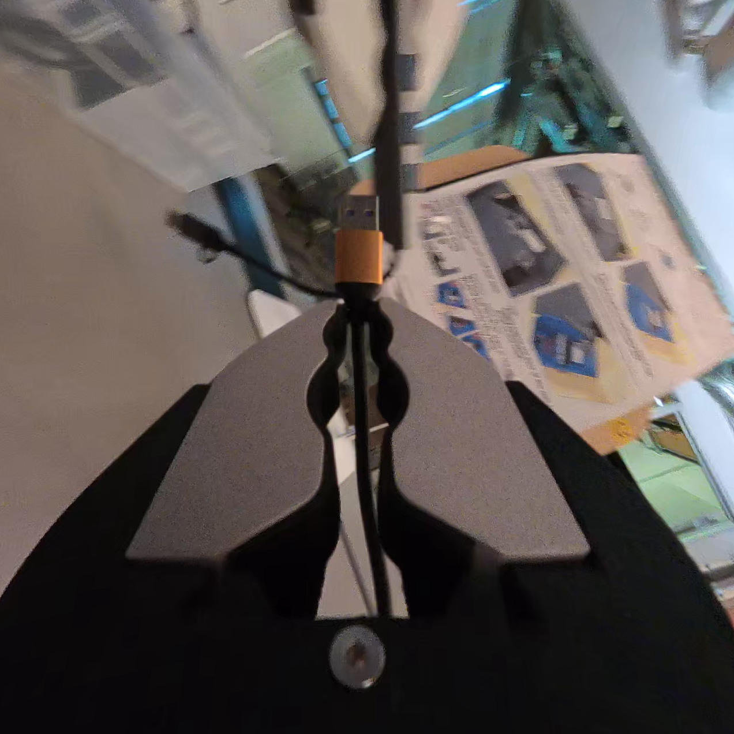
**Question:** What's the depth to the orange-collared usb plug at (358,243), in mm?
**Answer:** I'd estimate 141 millimeters.

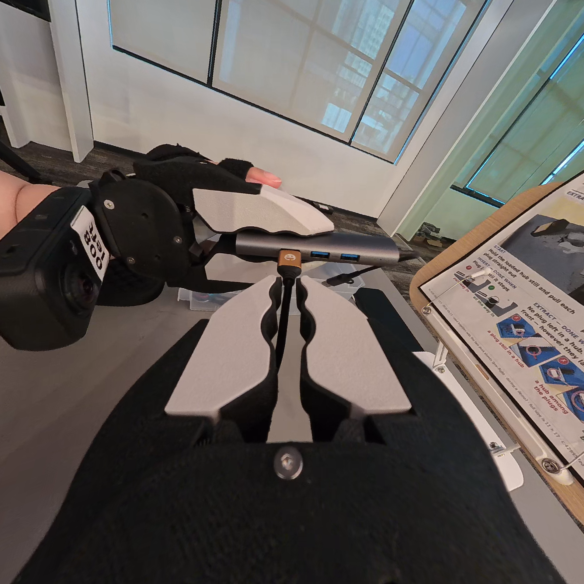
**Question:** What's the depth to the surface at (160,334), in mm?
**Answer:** I'd estimate 337 millimeters.

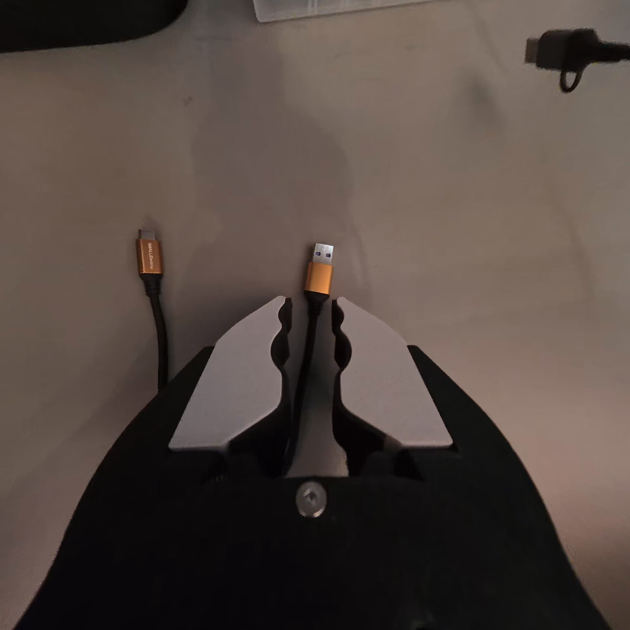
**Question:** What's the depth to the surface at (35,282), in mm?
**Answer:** I'd estimate 152 millimeters.

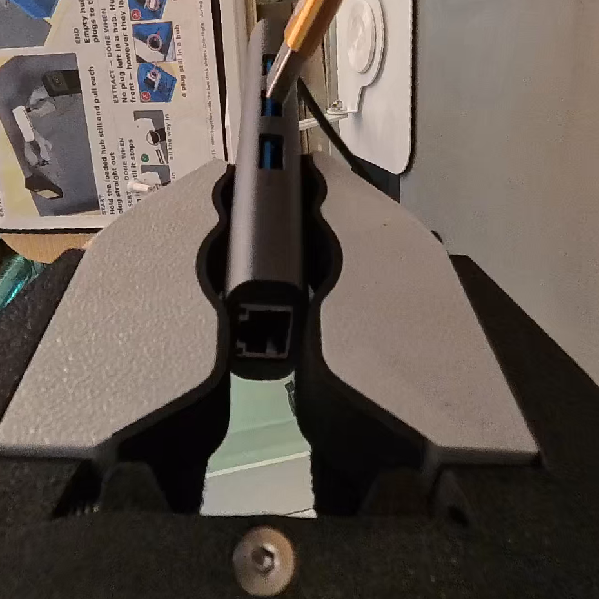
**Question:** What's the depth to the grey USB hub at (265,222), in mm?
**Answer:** I'd estimate 92 millimeters.

